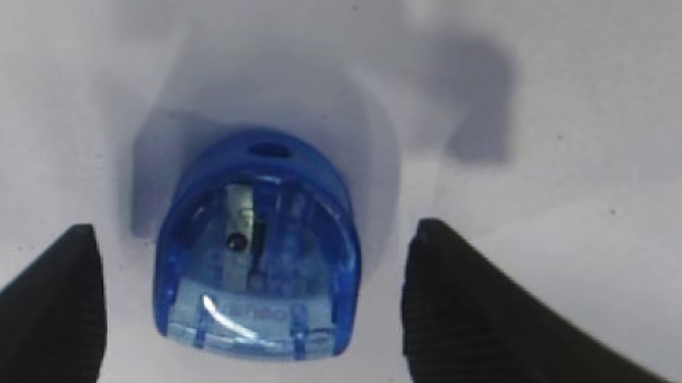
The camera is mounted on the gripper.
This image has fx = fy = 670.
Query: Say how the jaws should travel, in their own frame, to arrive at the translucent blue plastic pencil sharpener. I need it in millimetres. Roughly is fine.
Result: 1 mm to the right, 3 mm down and 3 mm back.
